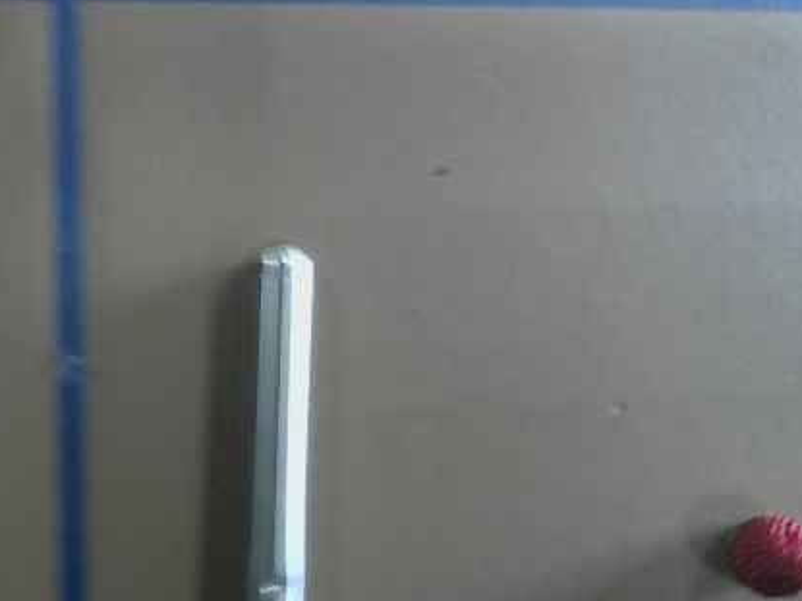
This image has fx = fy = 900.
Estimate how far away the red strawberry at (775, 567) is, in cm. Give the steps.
Physical size: about 3.1 cm
Edge pixels: (775, 516), (775, 596)
Size in the image = 596 - 516 = 80 px
Depth = focal length * physical size / size in the image = 900 * 3.1 / 80 = 34.9 cm
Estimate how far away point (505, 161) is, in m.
0.34
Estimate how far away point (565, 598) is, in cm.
34.9
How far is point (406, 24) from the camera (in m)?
0.34
